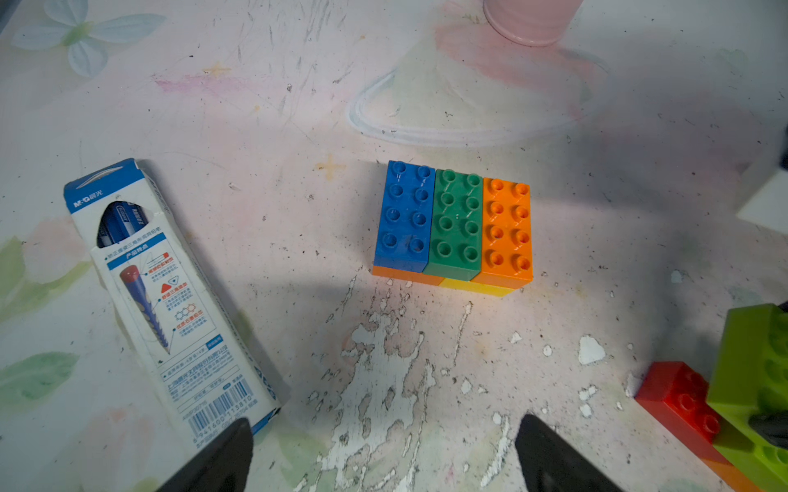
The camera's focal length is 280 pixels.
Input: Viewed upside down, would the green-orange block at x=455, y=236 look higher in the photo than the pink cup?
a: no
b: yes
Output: b
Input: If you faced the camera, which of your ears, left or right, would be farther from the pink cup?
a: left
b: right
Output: b
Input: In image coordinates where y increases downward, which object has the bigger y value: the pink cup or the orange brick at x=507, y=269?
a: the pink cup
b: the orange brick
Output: b
